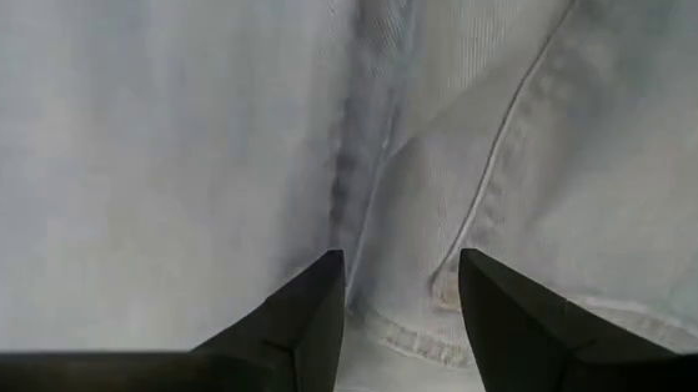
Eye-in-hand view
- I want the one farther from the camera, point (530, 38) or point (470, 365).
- point (470, 365)
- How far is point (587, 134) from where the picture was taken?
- 113 mm
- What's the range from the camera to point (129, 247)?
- 140 mm
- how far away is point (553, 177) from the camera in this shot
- 117 mm
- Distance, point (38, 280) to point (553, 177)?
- 173 mm
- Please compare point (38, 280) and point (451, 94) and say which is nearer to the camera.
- point (451, 94)
